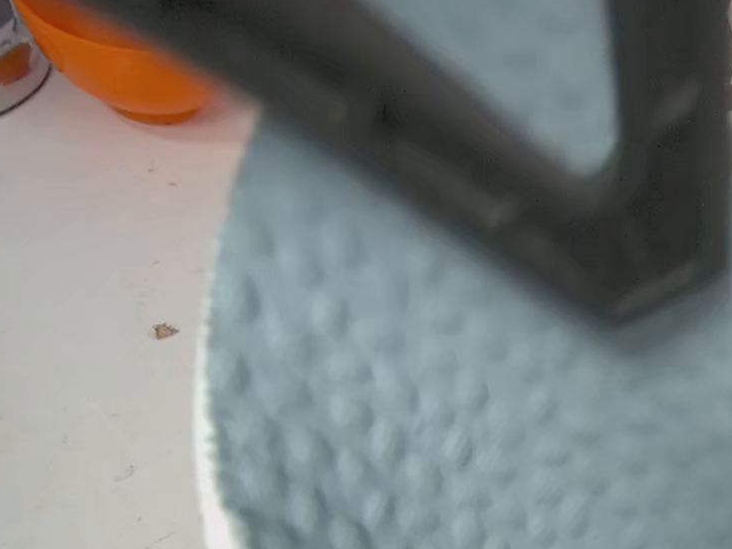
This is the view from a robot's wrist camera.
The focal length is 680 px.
**From where the camera is, is pixel (83, 268) the more distant one compared to pixel (498, 111)? Return a boolean.**
true

**which is deeper pixel (222, 260) or pixel (12, 28)**
pixel (12, 28)

**Compute the depth of pixel (54, 307) in camera coordinates. No need to be exact.**
37 centimeters

**Is pixel (113, 88) or pixel (62, 374) the nearer one?**
pixel (62, 374)

